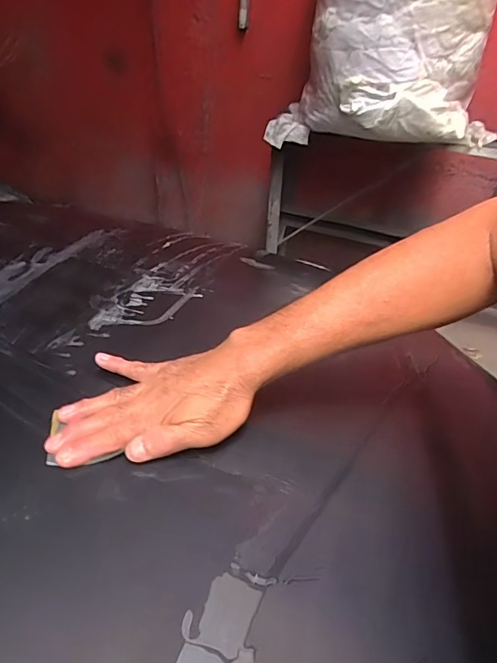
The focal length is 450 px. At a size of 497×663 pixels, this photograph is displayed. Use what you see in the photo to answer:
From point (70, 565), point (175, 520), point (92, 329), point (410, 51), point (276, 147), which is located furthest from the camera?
point (276, 147)

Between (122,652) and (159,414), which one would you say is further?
(159,414)

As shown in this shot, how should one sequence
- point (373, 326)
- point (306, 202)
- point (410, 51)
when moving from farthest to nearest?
point (306, 202) → point (410, 51) → point (373, 326)

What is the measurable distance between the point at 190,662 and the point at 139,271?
1.733 feet

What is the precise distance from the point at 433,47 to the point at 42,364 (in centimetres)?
131.9

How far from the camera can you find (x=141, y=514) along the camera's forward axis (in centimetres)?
35.4

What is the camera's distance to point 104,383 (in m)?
0.466

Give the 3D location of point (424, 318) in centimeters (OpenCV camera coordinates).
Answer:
(14.3, -0.5, 39.1)

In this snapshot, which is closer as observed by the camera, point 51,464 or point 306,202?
point 51,464

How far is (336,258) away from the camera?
2008mm

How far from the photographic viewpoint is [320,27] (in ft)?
4.547

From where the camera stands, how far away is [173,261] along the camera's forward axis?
747 mm

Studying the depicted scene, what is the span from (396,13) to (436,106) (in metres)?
0.259

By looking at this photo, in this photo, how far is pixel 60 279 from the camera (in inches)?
24.87

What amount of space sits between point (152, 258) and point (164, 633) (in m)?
0.564

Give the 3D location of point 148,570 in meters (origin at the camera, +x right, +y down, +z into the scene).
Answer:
(-0.077, 0.184, 0.322)

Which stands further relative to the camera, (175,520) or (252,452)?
(252,452)

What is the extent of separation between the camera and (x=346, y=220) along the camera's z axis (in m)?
1.953

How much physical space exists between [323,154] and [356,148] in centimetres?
11.8

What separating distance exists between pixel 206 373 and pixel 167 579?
174 mm

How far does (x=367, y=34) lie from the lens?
1308 mm

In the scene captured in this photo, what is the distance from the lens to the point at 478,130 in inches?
58.15

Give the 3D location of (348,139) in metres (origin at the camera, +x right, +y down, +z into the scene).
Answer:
(0.310, -0.601, 1.575)
